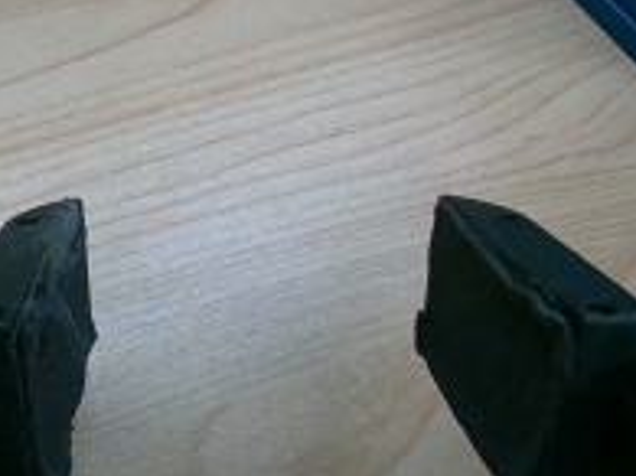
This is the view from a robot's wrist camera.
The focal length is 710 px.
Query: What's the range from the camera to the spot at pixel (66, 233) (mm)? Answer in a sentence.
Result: The camera is separated from the spot at pixel (66, 233) by 91 millimeters.
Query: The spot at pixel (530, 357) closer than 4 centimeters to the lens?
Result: No.
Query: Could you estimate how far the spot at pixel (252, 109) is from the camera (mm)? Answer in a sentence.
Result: Relative to the camera, the spot at pixel (252, 109) sits at a depth of 157 millimeters.
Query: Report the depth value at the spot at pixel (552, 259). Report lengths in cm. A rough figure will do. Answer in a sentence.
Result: Looking through the camera, the spot at pixel (552, 259) is about 8 centimeters away.
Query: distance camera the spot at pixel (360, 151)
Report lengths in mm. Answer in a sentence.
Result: From where the picture was taken, the spot at pixel (360, 151) is about 160 millimeters away.
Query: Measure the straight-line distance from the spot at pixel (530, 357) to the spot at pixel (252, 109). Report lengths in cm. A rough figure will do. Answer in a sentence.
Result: A string stretched from the spot at pixel (530, 357) to the spot at pixel (252, 109) would measure 10 centimeters.
